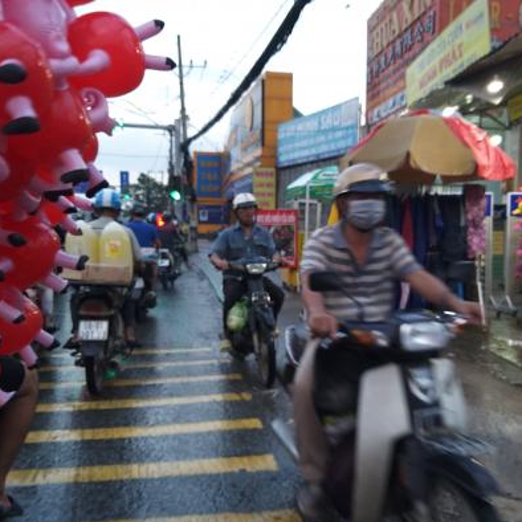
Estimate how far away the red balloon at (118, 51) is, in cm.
202.7
